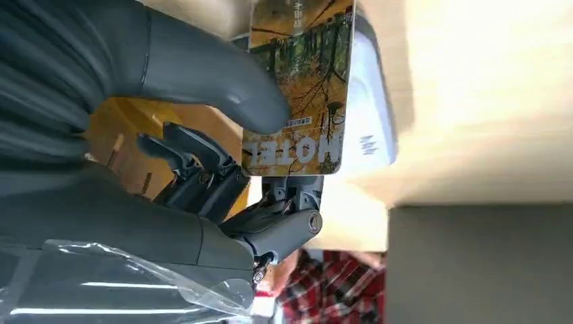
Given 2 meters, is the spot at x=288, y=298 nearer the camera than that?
yes
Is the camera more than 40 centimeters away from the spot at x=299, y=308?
yes
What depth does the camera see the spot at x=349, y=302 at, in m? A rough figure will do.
0.66 meters
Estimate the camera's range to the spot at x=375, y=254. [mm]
662 millimeters
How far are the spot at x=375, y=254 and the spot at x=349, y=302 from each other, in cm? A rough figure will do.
12 centimeters
